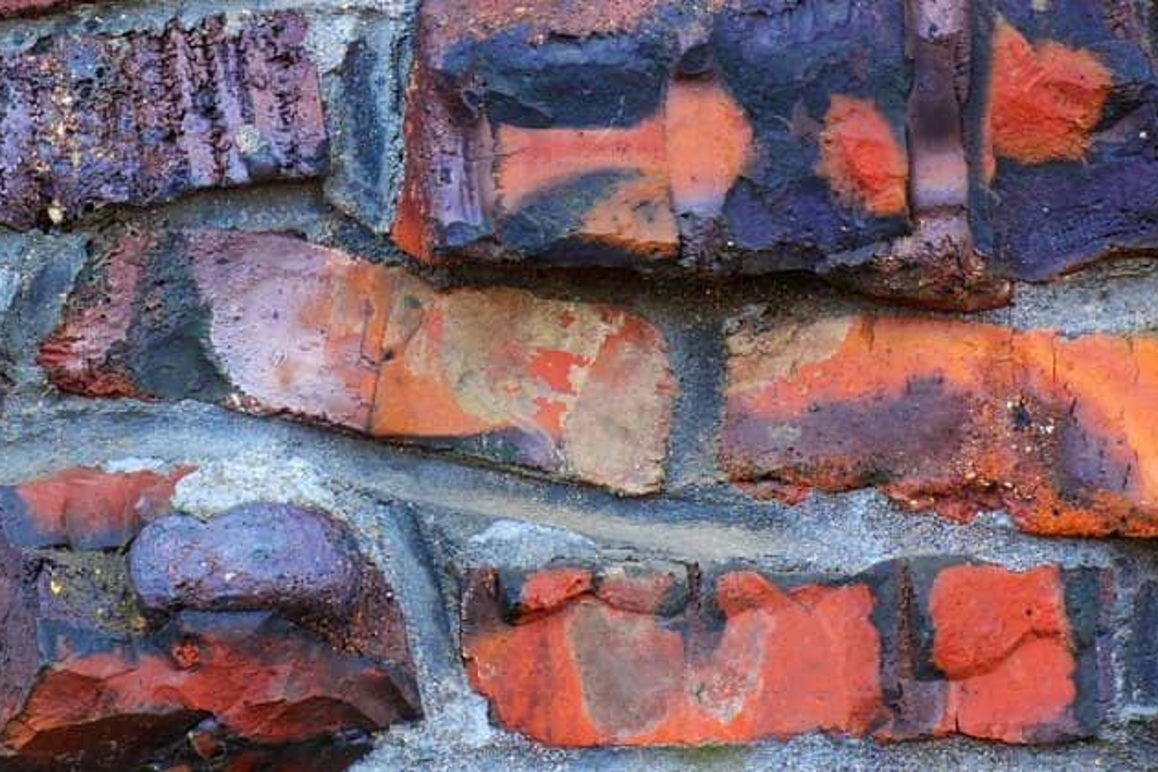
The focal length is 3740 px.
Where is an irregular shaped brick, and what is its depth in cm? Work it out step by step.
Pixel: (802, 109)
Edge pixels: (408, 122), (1155, 98)
Size in the image = sqrt((1155 - 408)^2 + (122 - 98)^2) = 747 px
Real size: about 23.8 cm
Distance = focal length * real size / size in the image = 3740 * 23.8 / 747 = 119.2 cm
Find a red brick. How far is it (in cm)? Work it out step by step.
Pixel: (370, 353)
Edge pixels: (70, 300), (669, 407)
Size in the image = sqrt((669 - 70)^2 + (407 - 300)^2) = 608 px
Real size: about 19.7 cm
Distance = focal length * real size / size in the image = 3740 * 19.7 / 608 = 121.2 cm
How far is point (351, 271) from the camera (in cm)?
121.4
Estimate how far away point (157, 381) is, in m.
1.213
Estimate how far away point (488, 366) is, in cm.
121.1
